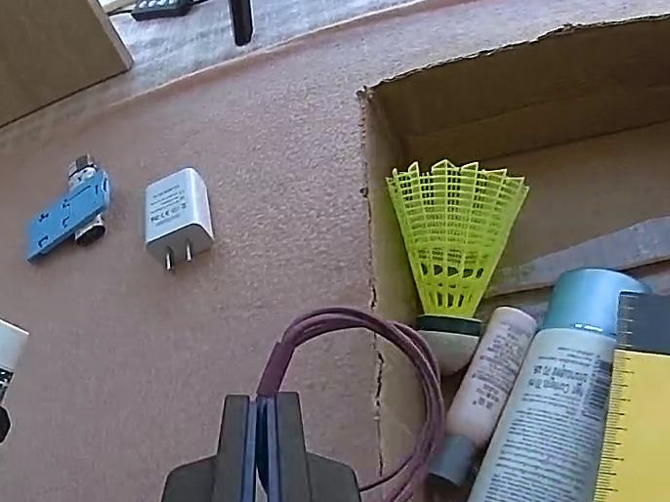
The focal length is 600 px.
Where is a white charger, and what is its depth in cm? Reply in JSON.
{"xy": [178, 219], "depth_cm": 33.4}
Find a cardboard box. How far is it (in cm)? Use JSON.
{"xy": [655, 162], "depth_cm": 24.3}
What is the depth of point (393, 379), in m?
0.197
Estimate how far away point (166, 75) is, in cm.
47.4
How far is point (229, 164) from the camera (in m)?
0.376
